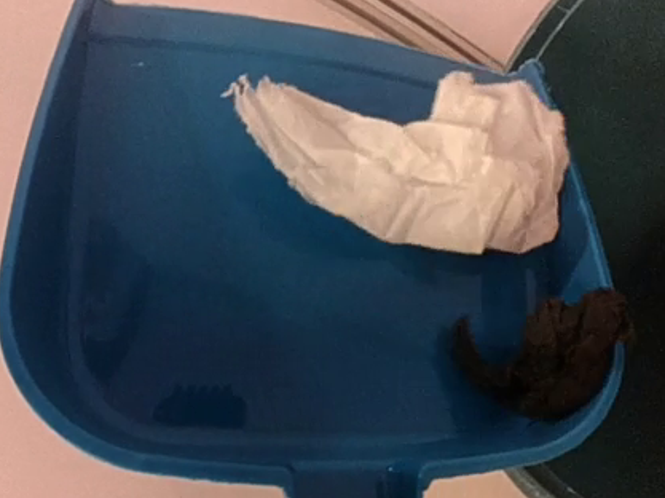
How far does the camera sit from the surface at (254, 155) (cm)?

about 12.0 centimetres

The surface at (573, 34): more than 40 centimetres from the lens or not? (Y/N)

N

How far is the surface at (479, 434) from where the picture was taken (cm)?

about 10.3 centimetres

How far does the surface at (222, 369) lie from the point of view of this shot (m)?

about 0.101 metres

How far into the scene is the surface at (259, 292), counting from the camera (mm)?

about 109 millimetres

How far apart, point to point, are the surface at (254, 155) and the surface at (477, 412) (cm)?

about 7.1 centimetres

